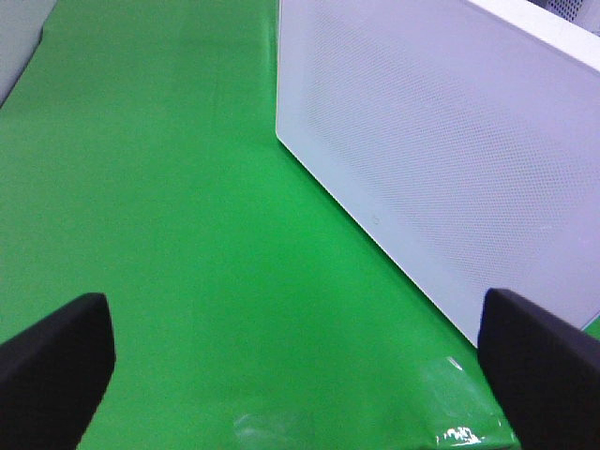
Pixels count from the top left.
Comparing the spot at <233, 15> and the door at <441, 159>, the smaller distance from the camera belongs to the door at <441, 159>.
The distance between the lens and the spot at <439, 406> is 14.1 inches.
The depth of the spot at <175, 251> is 17.6 inches.
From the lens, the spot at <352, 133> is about 16.6 inches away.
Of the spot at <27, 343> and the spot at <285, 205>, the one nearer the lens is the spot at <27, 343>.
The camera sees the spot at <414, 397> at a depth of 14.3 inches.
